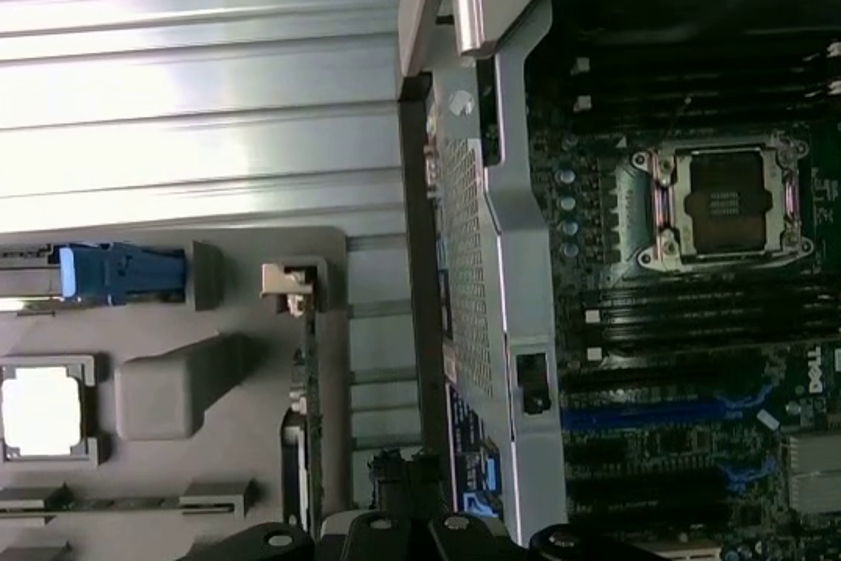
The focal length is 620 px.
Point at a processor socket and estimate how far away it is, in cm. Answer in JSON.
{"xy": [726, 205], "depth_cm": 34.3}
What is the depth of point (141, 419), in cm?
21.9
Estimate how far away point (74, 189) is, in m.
0.36
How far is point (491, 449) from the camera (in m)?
0.23
